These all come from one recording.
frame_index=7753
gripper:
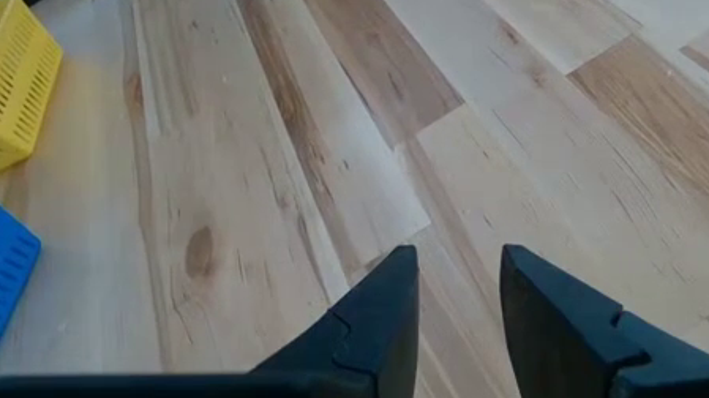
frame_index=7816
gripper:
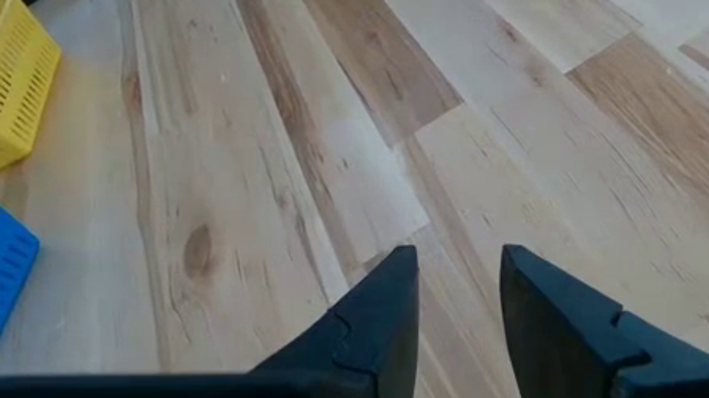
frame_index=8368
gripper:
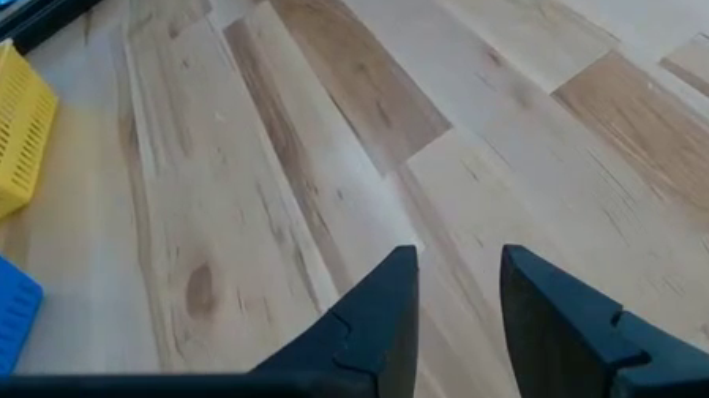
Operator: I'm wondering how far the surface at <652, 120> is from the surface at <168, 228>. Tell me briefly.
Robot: It's about 263 mm.
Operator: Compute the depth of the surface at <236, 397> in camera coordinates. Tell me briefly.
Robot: Approximately 37 mm.
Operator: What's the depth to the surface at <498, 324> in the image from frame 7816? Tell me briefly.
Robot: Its depth is about 185 mm.
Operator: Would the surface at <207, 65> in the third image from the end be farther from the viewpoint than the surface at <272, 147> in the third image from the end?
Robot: Yes
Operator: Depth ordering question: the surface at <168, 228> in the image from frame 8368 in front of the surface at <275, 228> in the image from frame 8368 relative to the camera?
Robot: No
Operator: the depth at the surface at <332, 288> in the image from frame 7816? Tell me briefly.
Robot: 225 mm or so.
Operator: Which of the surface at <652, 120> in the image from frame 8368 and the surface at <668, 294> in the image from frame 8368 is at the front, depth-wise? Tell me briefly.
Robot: The surface at <668, 294> in the image from frame 8368, it seems.
